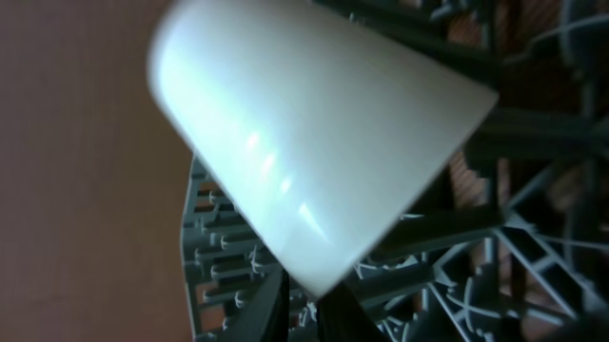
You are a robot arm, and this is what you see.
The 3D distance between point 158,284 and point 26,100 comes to 16.8 in.
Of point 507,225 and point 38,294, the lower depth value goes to point 507,225.
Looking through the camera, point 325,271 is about 3.2 in away.
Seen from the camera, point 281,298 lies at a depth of 3.0 in.
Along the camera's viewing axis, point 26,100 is 11.4 in out.
